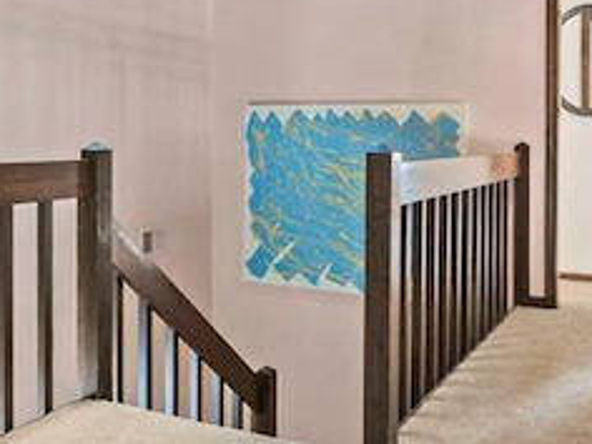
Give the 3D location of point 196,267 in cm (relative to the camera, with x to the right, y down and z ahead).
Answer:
(-65, 27, 477)

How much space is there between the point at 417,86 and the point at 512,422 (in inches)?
89.1

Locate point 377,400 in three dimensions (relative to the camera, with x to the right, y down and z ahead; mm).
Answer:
(224, 480, 2126)

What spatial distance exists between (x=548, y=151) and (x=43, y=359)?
272cm

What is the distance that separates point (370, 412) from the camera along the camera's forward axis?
2151 millimetres

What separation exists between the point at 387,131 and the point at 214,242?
56.0 inches

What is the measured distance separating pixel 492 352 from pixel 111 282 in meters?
1.64

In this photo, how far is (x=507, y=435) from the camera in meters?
2.32

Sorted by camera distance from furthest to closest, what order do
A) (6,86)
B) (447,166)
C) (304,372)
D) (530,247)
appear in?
(304,372), (530,247), (6,86), (447,166)

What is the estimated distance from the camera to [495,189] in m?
3.53

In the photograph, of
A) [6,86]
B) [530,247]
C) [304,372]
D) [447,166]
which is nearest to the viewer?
[447,166]

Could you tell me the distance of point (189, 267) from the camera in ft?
15.4

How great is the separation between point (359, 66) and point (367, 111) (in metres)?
0.29

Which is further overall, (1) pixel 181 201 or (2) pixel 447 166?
(1) pixel 181 201

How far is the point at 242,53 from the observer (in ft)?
15.3

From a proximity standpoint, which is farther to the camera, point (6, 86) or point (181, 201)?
point (181, 201)

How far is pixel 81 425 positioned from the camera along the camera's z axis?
2.30 m

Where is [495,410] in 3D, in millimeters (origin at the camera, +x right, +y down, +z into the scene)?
(651, 598, 2522)

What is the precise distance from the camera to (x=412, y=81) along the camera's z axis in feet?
13.8

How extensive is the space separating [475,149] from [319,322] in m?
1.42

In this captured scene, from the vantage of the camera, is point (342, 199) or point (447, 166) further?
point (342, 199)

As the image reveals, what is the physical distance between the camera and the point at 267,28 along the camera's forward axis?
457 cm

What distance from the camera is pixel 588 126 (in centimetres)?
497
